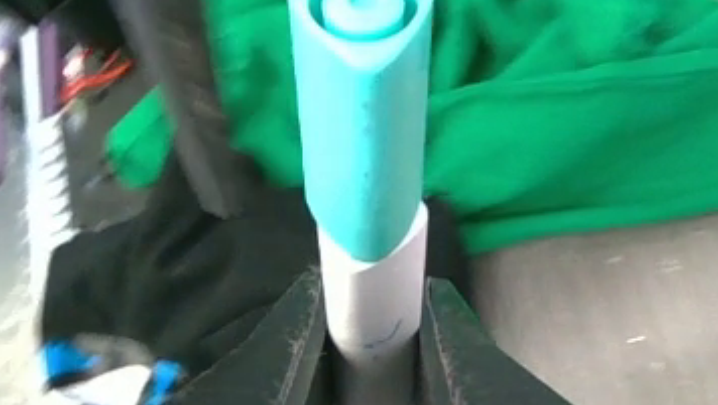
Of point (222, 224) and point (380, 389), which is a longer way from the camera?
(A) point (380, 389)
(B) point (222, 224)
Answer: B
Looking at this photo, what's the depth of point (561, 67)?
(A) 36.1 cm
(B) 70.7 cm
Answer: A
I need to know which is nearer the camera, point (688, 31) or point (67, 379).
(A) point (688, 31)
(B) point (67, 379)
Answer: A
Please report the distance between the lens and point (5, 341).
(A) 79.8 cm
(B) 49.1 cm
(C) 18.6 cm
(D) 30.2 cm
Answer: B
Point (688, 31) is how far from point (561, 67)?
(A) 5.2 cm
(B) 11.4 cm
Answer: A
